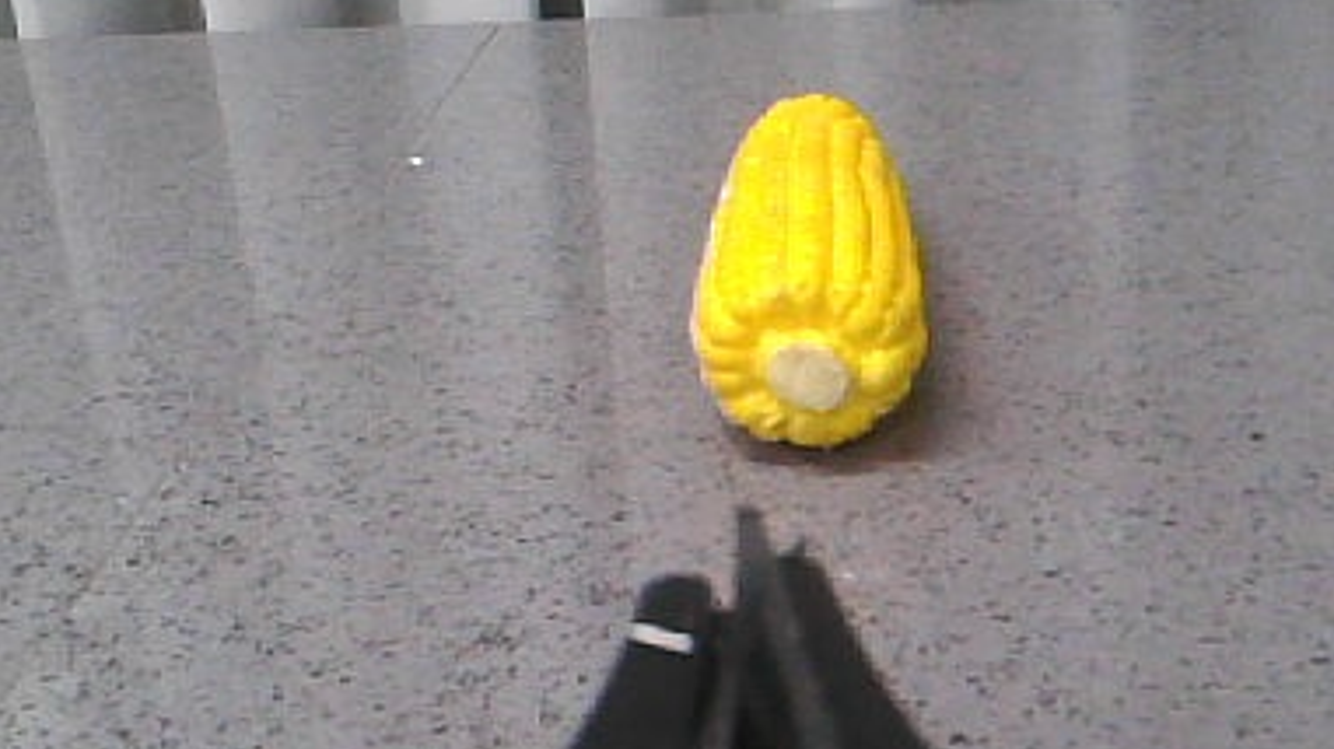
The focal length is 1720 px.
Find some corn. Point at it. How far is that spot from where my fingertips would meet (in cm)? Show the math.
Where the fingertips would meet: at (754, 701), depth ~ 11.7 cm
Corn: at (810, 337), depth ~ 35.2 cm
Forward = object depth - fingertip depth = 35.2 - 11.7 = 23.5 cm
Right of the fingertips ~ 1.8 cm
Down from the fingertips ~ -1.0 cm
Straight-line distance = sqrt(forward**2 + right**2 + down**2) = sqrt(23.5**2 + 1.8**2 + (-1.0)**2) = 23.6 cm
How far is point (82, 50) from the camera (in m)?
0.765
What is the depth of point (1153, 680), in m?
0.289
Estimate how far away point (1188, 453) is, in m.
0.363
